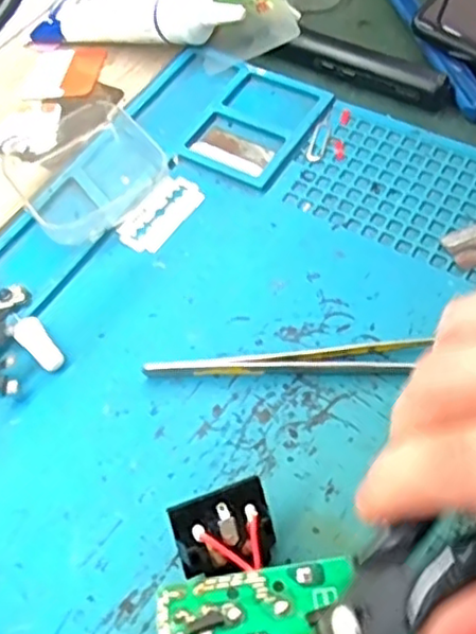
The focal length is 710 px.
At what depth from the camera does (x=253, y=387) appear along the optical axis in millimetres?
270

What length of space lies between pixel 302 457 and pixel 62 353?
4.09 inches

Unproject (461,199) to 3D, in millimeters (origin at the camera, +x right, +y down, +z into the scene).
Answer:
(99, -52, 304)

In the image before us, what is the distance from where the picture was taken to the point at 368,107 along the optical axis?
1.124 feet

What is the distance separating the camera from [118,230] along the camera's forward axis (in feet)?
1.03

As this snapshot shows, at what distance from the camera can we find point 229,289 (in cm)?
29.3

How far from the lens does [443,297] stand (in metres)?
0.28

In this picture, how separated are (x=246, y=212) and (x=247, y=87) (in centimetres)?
8.1

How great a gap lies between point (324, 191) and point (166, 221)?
7.3 centimetres

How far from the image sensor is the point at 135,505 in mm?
253

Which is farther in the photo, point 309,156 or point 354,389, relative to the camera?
point 309,156

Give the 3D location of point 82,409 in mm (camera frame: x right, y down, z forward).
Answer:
(-59, 35, 274)

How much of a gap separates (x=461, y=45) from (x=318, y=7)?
0.308 feet

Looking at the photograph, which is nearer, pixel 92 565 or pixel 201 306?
pixel 92 565

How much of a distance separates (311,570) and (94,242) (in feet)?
0.55

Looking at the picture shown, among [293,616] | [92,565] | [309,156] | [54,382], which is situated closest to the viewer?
[293,616]

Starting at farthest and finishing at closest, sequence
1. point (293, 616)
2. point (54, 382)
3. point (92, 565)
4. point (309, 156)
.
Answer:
1. point (309, 156)
2. point (54, 382)
3. point (92, 565)
4. point (293, 616)

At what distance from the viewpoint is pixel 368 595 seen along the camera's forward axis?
7.58 inches

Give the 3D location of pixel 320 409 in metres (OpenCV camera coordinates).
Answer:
(0.031, 0.034, 0.262)

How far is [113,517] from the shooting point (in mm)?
251

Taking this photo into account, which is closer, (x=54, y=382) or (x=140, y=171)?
(x=54, y=382)

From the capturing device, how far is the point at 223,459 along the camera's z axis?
0.26 metres

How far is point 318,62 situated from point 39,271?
6.81 inches
